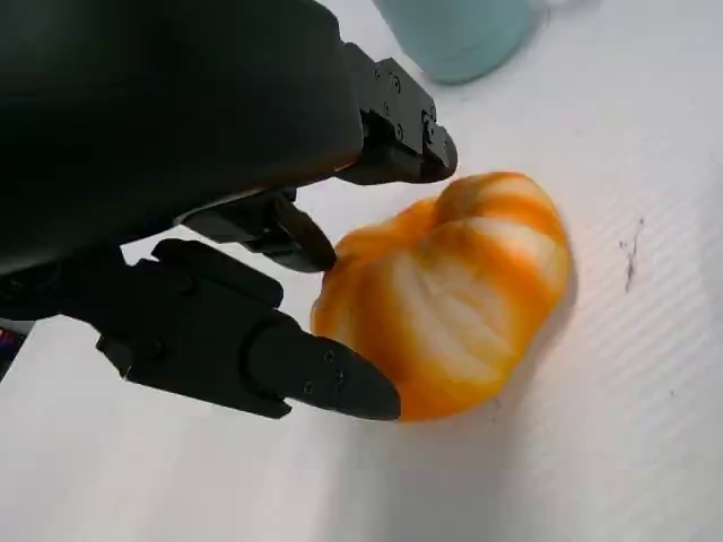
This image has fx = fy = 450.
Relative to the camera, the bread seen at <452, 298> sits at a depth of 140 millimeters.
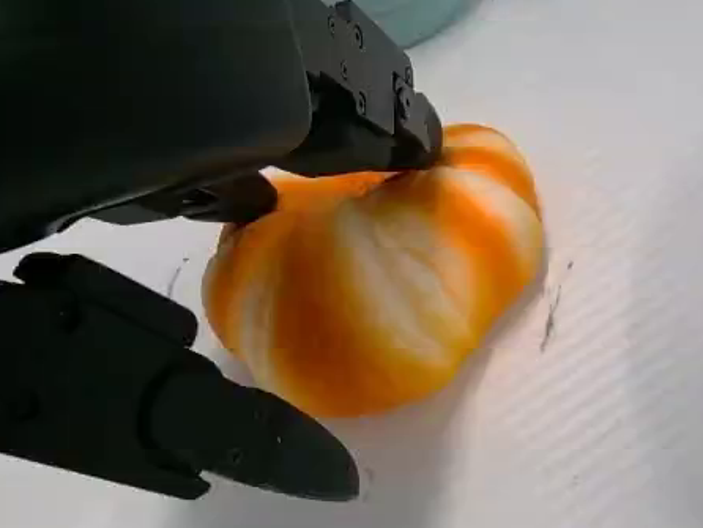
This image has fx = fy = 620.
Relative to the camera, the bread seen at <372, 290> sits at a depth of 159 millimeters.
